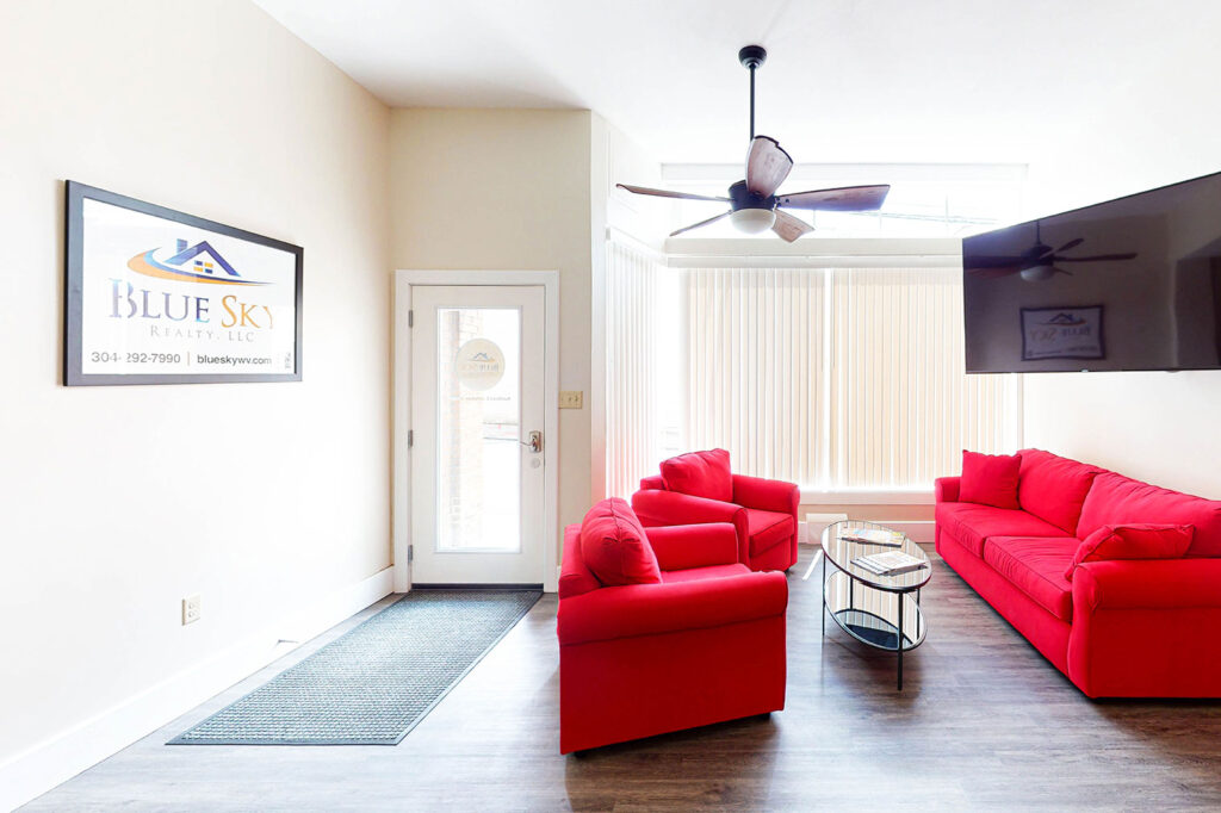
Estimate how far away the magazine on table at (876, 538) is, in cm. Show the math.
Endpoints: (843, 534), (903, 541)
Real size: about 34.9 cm
Apparent size = sqrt((903 - 843)^2 + (541 - 534)^2) = 60 px
Focal length: about 540 px
Distance = focal length * real size / apparent size = 540 * 34.9 / 60 = 314.1 cm
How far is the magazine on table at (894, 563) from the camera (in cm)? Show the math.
Endpoints: (851, 560), (927, 566)
Real size: about 37.3 cm
Apparent size = sqrt((927 - 851)^2 + (566 - 560)^2) = 76 px
Distance = focal length * real size / apparent size = 540 * 37.3 / 76 = 265.0 cm
